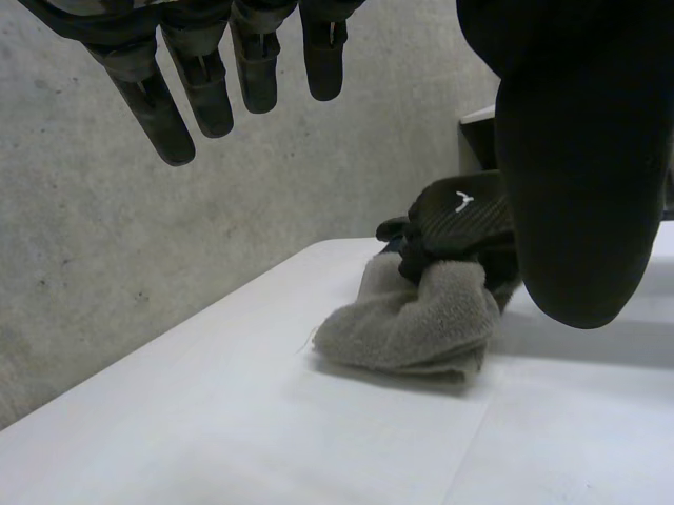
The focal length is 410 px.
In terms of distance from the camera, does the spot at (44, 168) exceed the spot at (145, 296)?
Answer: no
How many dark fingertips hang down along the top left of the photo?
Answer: Four fingertips.
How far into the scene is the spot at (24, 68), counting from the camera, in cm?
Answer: 54.1 cm
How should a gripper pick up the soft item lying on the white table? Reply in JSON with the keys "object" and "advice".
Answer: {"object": "grey cloth", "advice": "Pinch a raised fold from above, close firmly and lift slowly, since the cloth is soft and will change shape."}
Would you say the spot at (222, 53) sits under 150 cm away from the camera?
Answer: yes
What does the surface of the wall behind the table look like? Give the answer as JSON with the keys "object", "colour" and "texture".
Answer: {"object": "wall", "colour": "grey", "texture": "mottled, like bare concrete, with small dark pits"}
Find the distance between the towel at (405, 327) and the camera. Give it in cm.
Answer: 39.0 cm
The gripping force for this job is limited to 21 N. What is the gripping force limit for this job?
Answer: The gripping force limit is 21 N.
